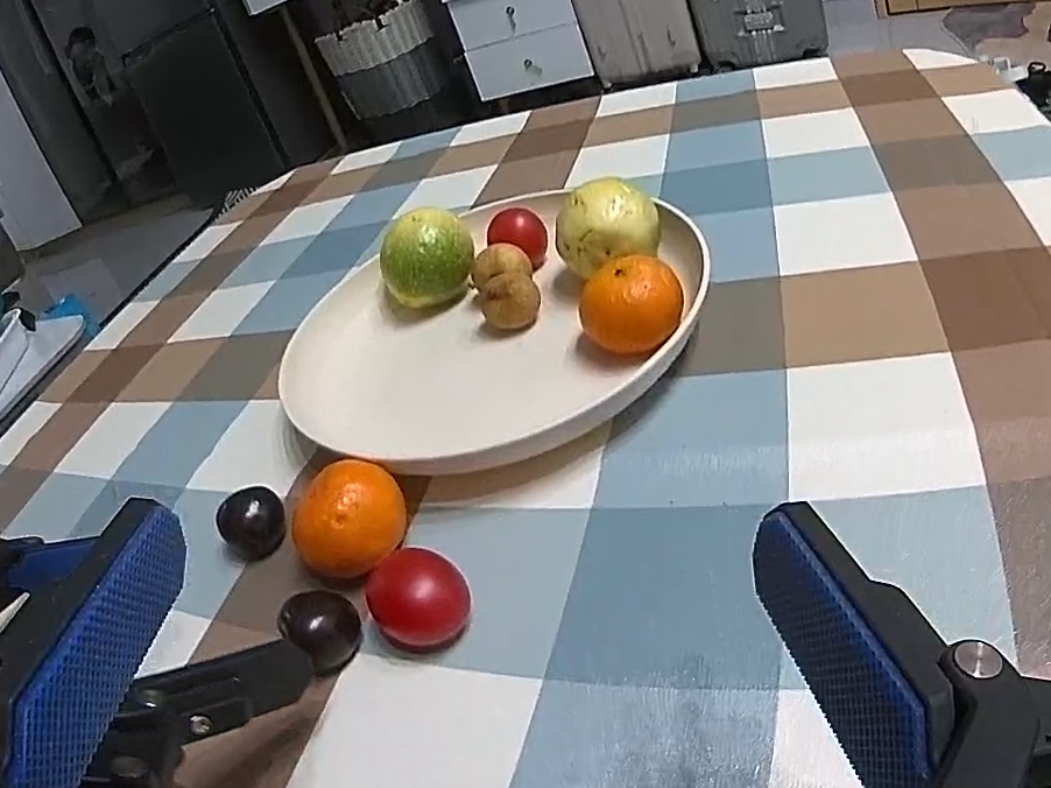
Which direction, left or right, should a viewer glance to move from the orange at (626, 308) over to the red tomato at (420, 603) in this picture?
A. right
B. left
B
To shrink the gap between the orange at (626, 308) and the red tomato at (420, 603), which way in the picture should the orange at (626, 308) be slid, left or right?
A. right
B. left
B
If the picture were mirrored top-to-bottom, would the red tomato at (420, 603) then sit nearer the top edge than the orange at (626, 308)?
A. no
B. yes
B
